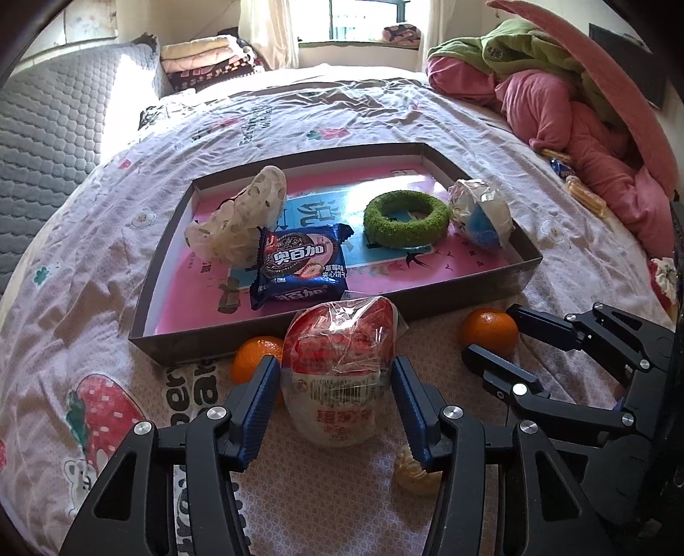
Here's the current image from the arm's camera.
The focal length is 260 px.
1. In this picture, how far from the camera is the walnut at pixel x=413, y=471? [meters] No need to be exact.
0.10 m
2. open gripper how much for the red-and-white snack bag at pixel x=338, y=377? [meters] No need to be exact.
0.05 m
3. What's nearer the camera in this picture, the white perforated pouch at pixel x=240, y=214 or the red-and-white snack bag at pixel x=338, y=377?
the red-and-white snack bag
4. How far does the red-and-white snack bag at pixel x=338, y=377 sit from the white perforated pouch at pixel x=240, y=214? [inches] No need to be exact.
6 in
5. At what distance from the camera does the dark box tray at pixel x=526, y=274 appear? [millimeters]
162 mm
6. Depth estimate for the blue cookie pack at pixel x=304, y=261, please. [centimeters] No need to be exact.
17 cm
